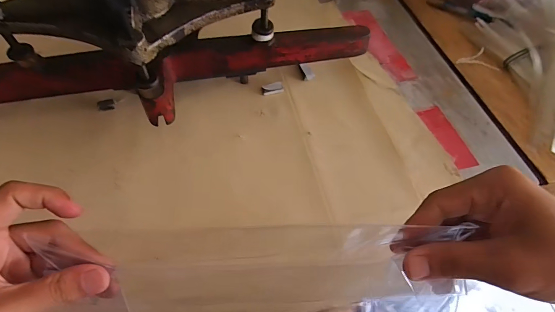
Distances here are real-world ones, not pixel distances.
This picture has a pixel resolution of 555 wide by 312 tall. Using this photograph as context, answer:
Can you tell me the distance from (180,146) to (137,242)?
114 millimetres

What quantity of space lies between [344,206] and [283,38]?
8.07 inches

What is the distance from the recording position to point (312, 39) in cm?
37.9

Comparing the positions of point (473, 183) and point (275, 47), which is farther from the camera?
point (275, 47)

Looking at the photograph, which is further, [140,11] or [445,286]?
[140,11]

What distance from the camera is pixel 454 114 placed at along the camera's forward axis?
0.41 metres

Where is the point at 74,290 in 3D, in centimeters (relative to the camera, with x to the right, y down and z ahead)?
(-12.8, 8.5, 20.2)

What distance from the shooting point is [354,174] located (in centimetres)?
34.5

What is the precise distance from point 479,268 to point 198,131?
0.29 m

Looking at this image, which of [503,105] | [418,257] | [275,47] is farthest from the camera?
[503,105]

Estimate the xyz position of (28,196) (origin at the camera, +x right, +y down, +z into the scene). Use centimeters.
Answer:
(-15.9, 2.6, 20.4)

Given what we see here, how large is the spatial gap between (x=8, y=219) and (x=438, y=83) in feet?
1.56

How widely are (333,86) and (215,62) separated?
0.504ft

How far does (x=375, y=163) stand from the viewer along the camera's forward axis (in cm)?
35.3

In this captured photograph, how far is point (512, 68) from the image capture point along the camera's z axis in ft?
1.49

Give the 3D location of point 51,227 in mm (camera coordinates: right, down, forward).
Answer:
(-157, 50, 221)

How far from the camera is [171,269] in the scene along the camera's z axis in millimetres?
286

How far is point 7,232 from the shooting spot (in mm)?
203

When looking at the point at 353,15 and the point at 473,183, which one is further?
the point at 353,15

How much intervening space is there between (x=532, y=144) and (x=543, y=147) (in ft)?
0.04

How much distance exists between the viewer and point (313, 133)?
374 millimetres

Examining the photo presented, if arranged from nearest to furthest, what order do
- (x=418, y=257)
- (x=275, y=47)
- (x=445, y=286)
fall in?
1. (x=418, y=257)
2. (x=445, y=286)
3. (x=275, y=47)

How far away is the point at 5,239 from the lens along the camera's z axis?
202mm
